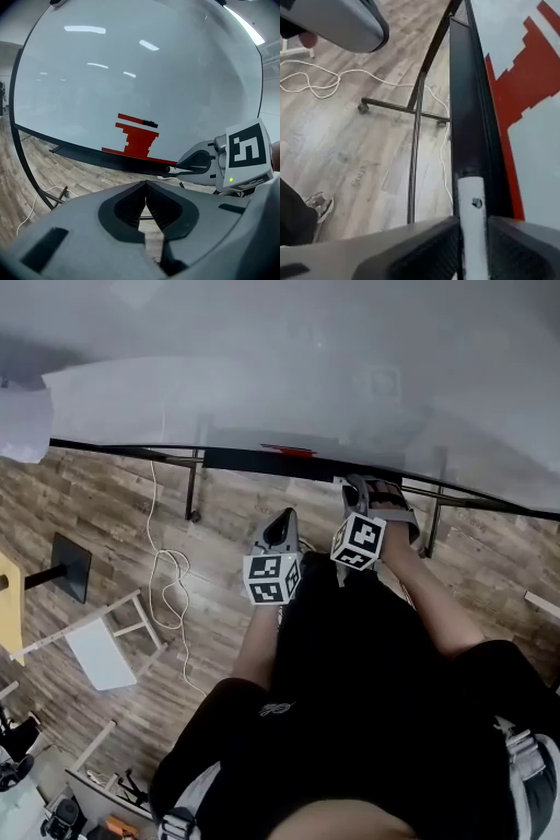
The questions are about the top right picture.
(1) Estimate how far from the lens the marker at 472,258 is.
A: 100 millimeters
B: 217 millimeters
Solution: A
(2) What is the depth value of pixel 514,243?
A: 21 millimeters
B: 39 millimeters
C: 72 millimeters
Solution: C
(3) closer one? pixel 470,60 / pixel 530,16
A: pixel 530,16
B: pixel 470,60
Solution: A
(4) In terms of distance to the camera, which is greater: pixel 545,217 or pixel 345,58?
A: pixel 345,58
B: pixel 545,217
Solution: A
